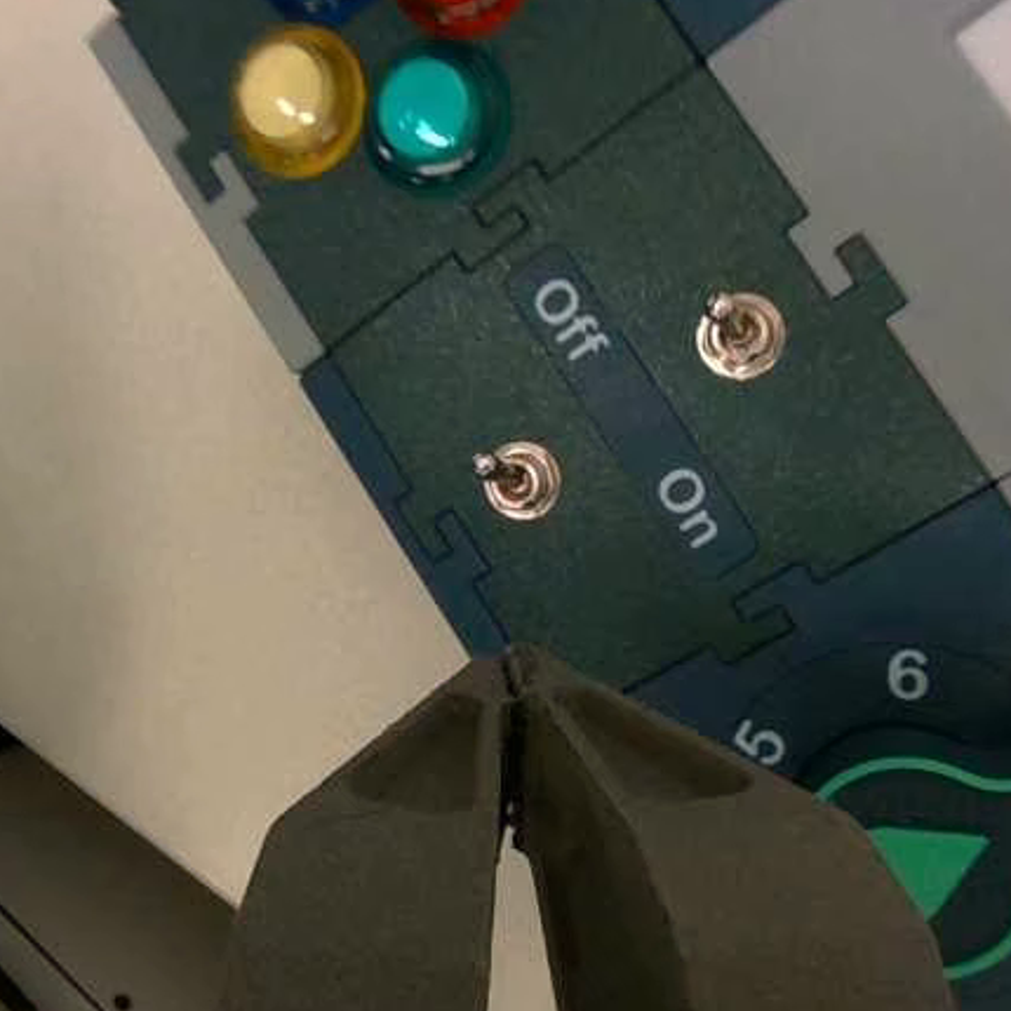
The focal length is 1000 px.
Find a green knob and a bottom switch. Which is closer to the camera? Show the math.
Green knob: at (962, 828), depth ≈ 17.9 cm
Bottom switch: at (516, 483), depth ≈ 22.1 cm
Comparison: 17.9 < 22.1
Closer: green knob
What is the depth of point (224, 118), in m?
0.236
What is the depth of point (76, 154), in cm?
33.5
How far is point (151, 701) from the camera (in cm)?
35.0
